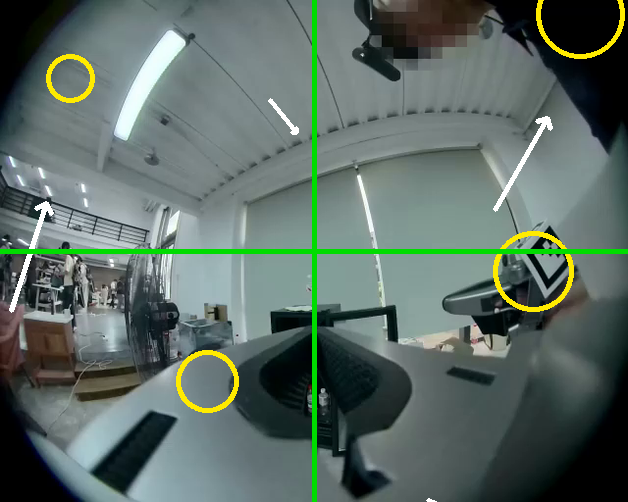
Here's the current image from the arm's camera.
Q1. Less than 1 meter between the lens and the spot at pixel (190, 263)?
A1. nope

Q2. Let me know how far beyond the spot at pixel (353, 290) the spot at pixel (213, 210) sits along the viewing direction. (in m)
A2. about 1.06 meters

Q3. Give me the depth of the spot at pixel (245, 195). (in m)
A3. about 2.34 meters

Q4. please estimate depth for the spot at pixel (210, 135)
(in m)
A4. about 1.41 meters

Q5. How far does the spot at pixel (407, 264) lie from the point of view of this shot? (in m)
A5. about 1.33 meters

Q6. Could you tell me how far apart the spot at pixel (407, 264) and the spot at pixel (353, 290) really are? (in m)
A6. about 0.61 meters

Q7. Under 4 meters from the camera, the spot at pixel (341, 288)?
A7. yep

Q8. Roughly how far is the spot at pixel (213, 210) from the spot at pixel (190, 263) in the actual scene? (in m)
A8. about 1.18 meters

